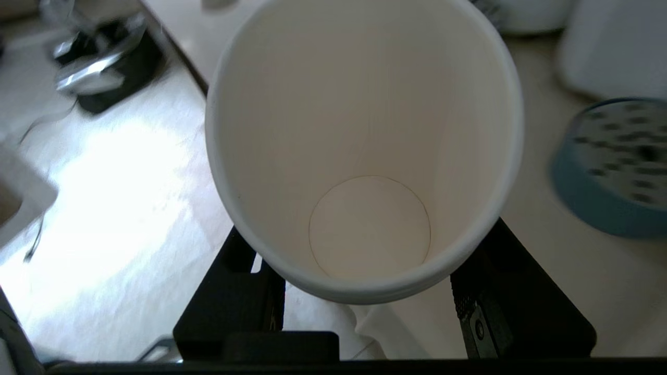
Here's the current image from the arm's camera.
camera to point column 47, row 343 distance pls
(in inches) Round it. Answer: I'd say 52 inches.
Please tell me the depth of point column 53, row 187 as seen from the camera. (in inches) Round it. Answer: 71 inches.
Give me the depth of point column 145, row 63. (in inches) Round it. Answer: I'd estimate 84 inches.
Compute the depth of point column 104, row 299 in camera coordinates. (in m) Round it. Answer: Depth: 1.38 meters.
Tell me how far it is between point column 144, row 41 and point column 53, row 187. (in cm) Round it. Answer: Around 99 centimeters.
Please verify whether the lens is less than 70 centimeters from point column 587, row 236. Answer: yes
